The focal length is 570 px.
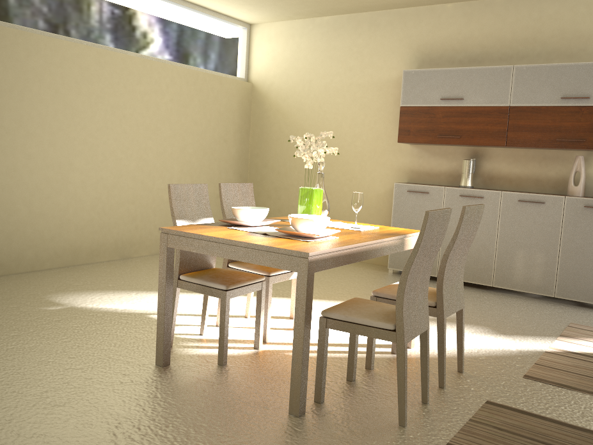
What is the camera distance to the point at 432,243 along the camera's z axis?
2726mm

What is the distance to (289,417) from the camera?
2.70 metres

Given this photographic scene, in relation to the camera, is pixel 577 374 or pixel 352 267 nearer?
pixel 577 374

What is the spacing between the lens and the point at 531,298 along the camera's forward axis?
219 inches

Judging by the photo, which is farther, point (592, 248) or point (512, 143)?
point (512, 143)

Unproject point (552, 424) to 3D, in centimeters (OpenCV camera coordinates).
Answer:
(125, 98, 279)

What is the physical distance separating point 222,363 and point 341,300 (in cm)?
191

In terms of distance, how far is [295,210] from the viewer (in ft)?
24.5

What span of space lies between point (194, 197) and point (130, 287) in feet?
5.82

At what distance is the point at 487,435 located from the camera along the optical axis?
2.63 metres

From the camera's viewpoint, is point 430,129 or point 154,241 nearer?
point 430,129

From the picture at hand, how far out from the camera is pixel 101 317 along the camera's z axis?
13.3 ft

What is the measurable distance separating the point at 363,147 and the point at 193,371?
4287mm

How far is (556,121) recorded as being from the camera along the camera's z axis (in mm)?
5327

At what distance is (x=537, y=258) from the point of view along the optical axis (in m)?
5.49

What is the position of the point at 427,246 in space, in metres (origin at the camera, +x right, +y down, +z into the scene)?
(0.62, 0.11, 2.67)

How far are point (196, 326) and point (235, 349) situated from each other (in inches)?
21.0

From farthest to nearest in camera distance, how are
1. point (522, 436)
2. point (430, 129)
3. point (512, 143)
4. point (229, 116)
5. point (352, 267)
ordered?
point (229, 116), point (352, 267), point (430, 129), point (512, 143), point (522, 436)

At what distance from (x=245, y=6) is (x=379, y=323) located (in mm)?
5204

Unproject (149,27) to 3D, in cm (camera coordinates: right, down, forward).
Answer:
(-165, -219, 632)

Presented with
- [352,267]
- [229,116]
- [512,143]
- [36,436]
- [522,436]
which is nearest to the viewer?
[36,436]

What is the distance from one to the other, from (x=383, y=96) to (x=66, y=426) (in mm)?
5223

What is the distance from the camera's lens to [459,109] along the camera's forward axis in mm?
5829
